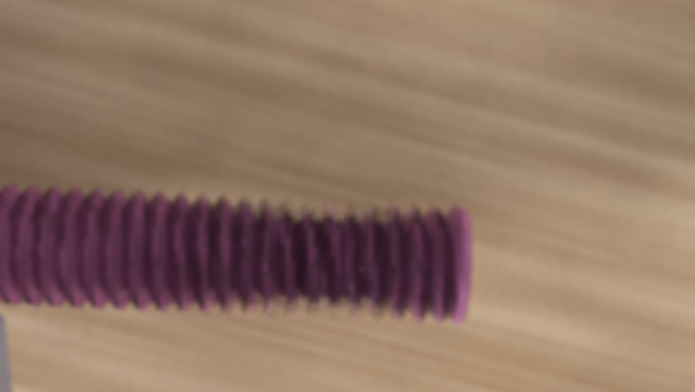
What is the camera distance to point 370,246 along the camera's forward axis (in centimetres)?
12.4

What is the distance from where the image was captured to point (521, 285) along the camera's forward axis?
0.152 meters

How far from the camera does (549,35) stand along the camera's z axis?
0.140 meters

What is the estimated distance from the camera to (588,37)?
141mm

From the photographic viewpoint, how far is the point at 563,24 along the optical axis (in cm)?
14.0

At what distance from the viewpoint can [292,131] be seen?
145 millimetres

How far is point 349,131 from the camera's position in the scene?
0.475 ft

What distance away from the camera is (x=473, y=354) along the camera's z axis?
0.156 metres
